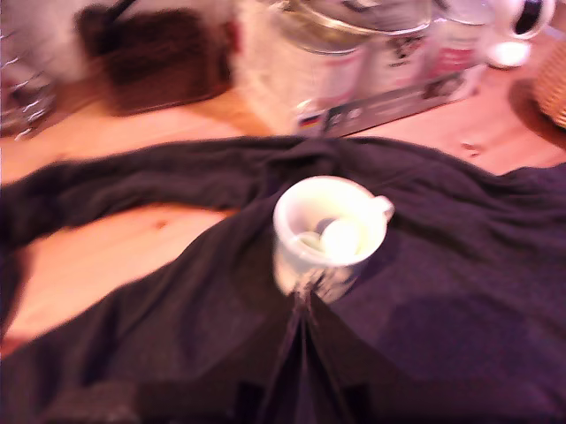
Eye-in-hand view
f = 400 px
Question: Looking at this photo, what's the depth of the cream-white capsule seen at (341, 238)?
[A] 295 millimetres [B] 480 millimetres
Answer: A

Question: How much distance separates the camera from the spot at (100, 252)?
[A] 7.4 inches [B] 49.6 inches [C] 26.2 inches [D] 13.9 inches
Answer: D

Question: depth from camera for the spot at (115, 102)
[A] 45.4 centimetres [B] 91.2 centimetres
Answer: A

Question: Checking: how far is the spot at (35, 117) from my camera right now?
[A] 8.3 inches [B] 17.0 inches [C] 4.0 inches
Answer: B

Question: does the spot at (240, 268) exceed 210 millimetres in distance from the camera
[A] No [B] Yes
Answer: B

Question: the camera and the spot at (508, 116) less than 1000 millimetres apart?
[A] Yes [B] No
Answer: A

